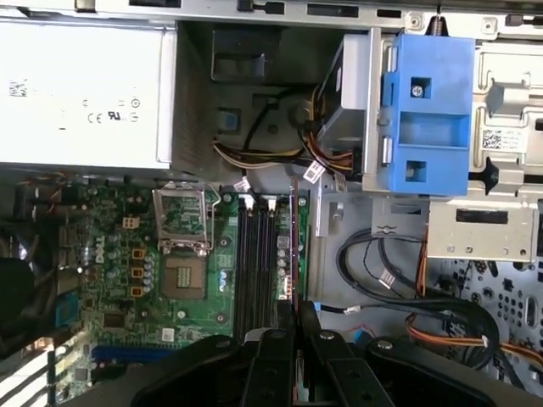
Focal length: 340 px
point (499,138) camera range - 0.181 metres
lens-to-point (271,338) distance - 0.114 metres
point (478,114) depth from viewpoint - 0.181 metres
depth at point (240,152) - 0.319 metres
